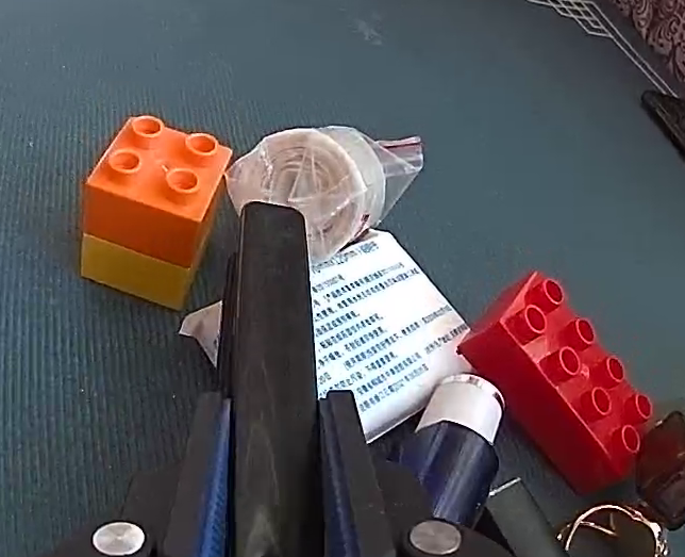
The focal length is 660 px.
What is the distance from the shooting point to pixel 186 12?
29.5cm

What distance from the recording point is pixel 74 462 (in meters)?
0.146

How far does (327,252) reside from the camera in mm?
182

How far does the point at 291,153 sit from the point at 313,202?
0.015 metres

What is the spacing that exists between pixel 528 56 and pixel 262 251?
307mm

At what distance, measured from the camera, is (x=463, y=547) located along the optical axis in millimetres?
79

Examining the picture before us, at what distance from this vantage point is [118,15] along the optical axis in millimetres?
276

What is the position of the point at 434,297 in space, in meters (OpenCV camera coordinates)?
(0.028, 0.006, 0.198)

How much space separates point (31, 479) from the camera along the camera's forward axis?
13.9 cm

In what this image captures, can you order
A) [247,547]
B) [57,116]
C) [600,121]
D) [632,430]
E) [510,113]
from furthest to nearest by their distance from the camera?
1. [600,121]
2. [510,113]
3. [57,116]
4. [632,430]
5. [247,547]

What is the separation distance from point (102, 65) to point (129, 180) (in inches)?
4.73

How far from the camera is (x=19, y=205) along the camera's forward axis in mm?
190

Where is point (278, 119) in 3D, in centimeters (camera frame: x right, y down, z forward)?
(-2.6, -6.4, 25.9)

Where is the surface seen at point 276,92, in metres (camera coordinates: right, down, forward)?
(-0.028, -0.080, 0.272)

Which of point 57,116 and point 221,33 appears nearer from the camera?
point 57,116

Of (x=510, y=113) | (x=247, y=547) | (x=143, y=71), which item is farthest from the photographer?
(x=510, y=113)

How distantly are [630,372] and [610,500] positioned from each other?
2.37 inches

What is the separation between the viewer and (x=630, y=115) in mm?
383

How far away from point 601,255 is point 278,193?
163mm

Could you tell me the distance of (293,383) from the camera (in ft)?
0.398

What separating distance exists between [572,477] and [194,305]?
12.6 centimetres

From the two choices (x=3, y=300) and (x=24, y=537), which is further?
(x=3, y=300)

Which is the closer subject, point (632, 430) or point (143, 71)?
point (632, 430)
